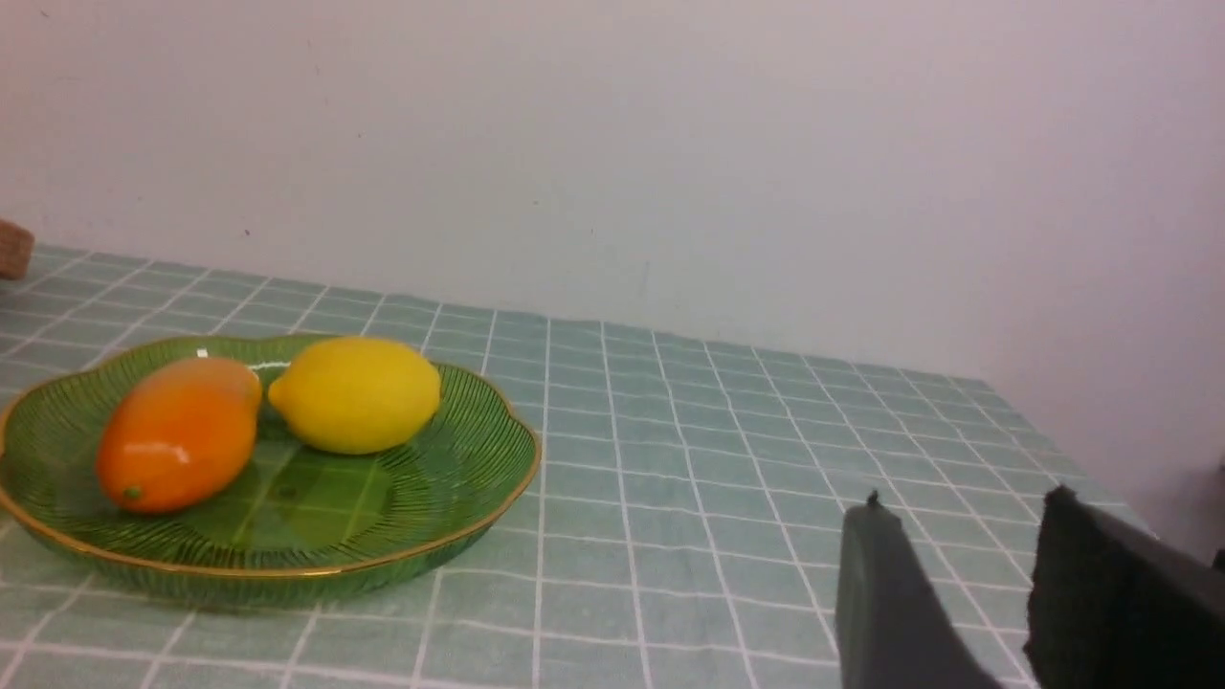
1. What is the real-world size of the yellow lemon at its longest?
93 mm.
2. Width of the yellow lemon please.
67 mm.
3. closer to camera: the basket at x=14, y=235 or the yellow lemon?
The yellow lemon.
